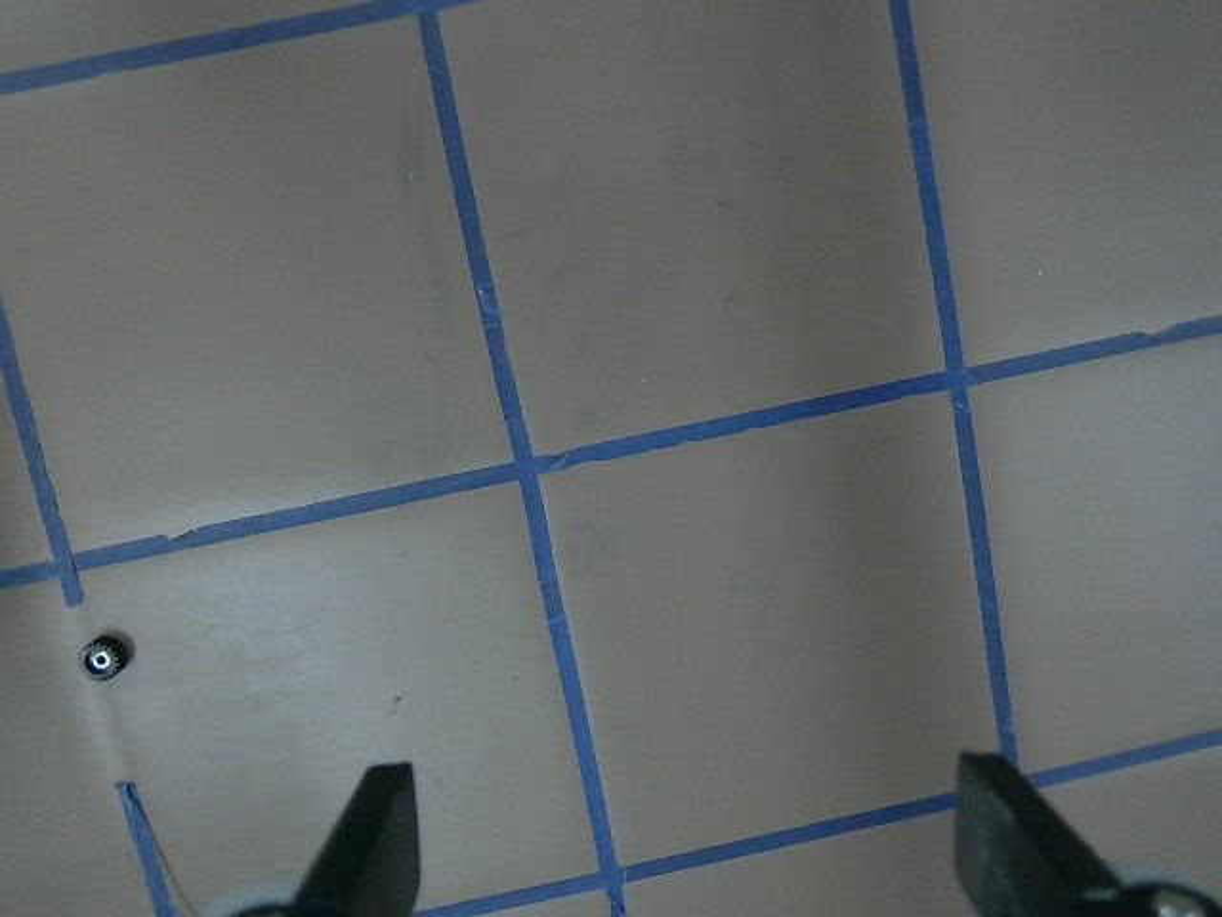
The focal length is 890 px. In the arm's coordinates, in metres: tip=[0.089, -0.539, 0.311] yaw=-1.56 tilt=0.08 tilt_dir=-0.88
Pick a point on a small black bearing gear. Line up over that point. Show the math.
Small black bearing gear: pixel (107, 654)
Going straight down, the gripper lands at: (603, 530)
Error right in the picture: about -0.263 m
Error up in the picture: about -0.058 m
Picture right, in the arm's axes = (cos(yaw), sin(yaw)) = (cos(-1.56), sin(-1.56)) = (0.011, -1.000)
Picture up, in the arm's axes = (-sin(yaw), cos(yaw)) = (1.000, 0.011)
Move = error right * picture right + error up * picture up = -0.263 * (0.011, -1.000) + (-0.058) * (1.000, 0.011) = (-0.061, 0.262) m
New position = tip + move = (0.089, -0.539) + (-0.061, 0.262) = (0.028, -0.277) m
Distance to move = sqrt((-0.061)^2 + 0.262^2) = 0.269 m
Lined up already (within 0.02 m)? 0.269 >= 0.02, so no
